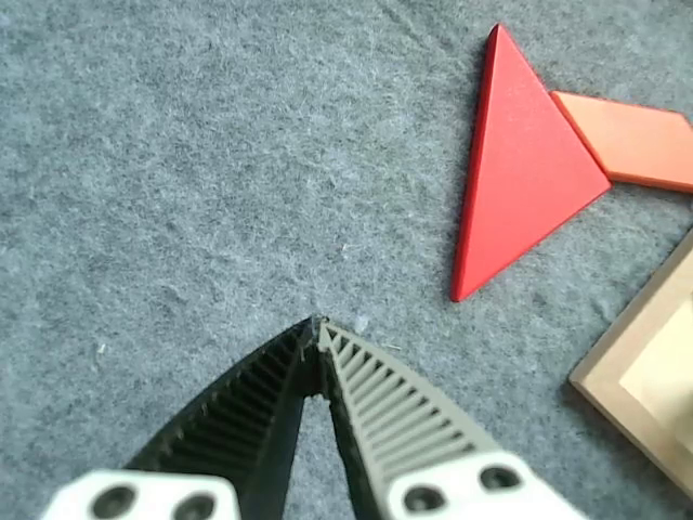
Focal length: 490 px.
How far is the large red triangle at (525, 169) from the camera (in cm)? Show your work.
Actual size: about 4.7 cm
Edges: (470, 162), (609, 182)
Size in the image = sqrt((609 - 470)^2 + (182 - 162)^2) = 140 px
Distance = focal length * actual size / size in the image = 490 * 4.7 / 140 = 16.4 cm
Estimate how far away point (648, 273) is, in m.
0.17
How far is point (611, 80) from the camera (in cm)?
17.7
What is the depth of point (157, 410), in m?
0.16
